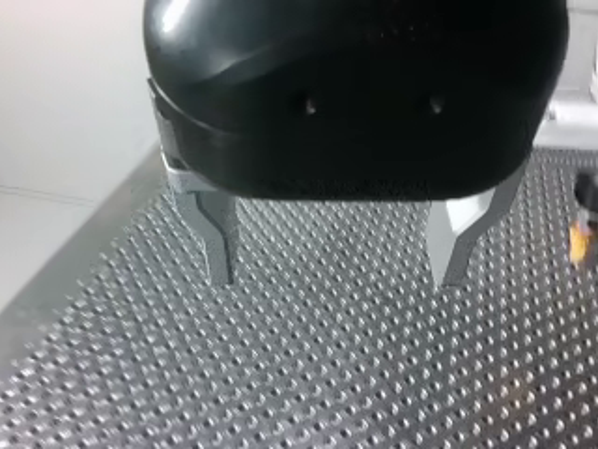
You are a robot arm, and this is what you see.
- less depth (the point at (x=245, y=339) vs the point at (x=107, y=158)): point at (x=245, y=339)
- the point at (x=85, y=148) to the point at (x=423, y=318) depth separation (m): 1.2
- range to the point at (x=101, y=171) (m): 1.7
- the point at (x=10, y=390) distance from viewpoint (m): 0.4
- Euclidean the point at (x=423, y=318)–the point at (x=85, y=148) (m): 1.4
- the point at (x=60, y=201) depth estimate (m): 1.8
